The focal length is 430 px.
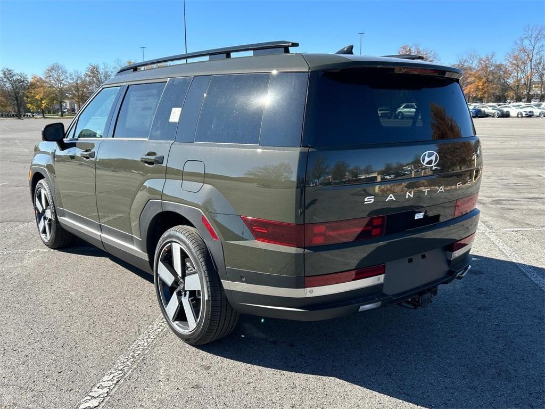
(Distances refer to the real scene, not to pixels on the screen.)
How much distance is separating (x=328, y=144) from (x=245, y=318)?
1.83 m

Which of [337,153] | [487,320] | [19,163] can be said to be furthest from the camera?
[19,163]

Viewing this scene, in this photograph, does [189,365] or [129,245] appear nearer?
[189,365]

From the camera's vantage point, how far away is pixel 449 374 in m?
2.73

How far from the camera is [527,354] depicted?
2.93m

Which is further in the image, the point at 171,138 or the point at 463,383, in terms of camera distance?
the point at 171,138

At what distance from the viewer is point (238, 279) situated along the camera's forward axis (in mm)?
2621

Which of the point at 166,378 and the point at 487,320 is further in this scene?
the point at 487,320

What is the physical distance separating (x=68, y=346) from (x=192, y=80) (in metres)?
2.14

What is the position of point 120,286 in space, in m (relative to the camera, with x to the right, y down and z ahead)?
(-1.48, 0.80, 4.14)

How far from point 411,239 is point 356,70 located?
42.5 inches

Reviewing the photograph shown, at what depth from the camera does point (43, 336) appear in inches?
127

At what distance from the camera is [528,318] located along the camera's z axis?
3.45 meters

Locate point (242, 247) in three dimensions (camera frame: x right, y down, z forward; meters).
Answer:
(-0.18, 0.26, 2.54)

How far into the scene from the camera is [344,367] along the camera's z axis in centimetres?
284

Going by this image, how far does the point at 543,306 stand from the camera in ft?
12.0

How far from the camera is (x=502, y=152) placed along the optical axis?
15336mm

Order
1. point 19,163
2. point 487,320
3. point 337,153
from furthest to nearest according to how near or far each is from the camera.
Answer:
point 19,163, point 487,320, point 337,153

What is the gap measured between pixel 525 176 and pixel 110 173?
9.95m

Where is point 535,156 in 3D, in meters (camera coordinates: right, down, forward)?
(8.62, -1.58, 13.94)

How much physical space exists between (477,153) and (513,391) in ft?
5.22

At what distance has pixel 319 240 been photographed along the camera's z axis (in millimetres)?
2352

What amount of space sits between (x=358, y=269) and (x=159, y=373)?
147 cm
